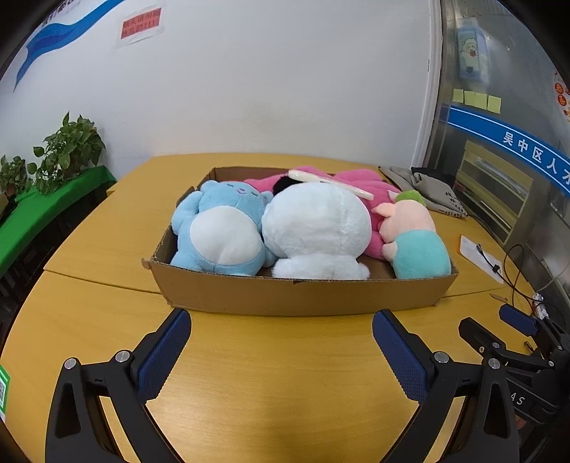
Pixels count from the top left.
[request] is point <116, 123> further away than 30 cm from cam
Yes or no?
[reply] Yes.
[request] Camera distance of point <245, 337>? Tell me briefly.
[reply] I'd estimate 25.5 cm.
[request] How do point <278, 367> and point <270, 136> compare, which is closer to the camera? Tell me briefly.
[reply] That would be point <278, 367>.
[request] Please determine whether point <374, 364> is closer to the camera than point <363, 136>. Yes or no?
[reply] Yes.
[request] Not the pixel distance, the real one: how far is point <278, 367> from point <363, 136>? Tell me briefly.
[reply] They're about 98.0 cm apart.
